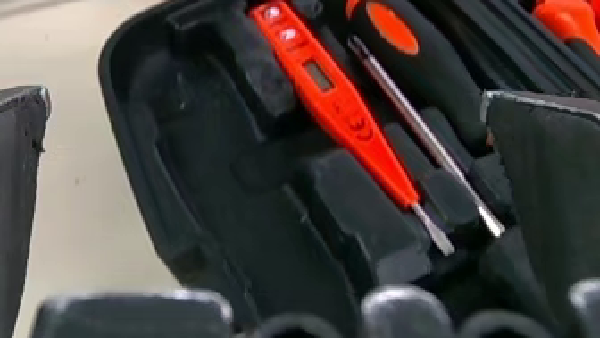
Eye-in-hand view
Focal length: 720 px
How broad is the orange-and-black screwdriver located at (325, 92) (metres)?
About 0.016 m
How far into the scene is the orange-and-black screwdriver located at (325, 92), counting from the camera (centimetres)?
About 25.8 cm
